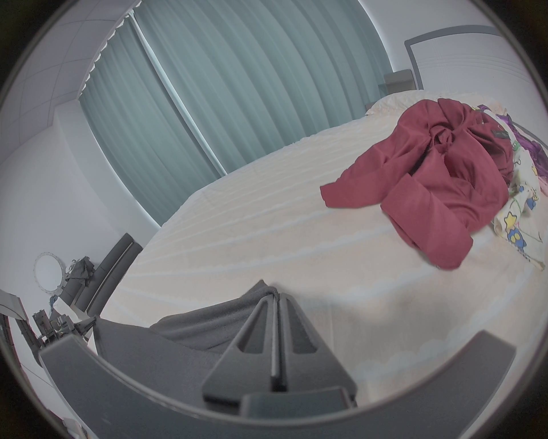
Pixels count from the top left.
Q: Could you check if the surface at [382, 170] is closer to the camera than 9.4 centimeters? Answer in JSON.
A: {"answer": false}
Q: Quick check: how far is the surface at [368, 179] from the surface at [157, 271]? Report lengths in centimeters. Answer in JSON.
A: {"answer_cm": 60.6}
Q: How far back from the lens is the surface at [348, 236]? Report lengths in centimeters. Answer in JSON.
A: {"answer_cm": 19.4}
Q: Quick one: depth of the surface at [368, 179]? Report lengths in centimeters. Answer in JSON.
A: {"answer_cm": 18.8}
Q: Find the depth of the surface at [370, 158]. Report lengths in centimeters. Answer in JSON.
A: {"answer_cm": 27.2}
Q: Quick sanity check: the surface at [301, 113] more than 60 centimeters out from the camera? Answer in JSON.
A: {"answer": true}
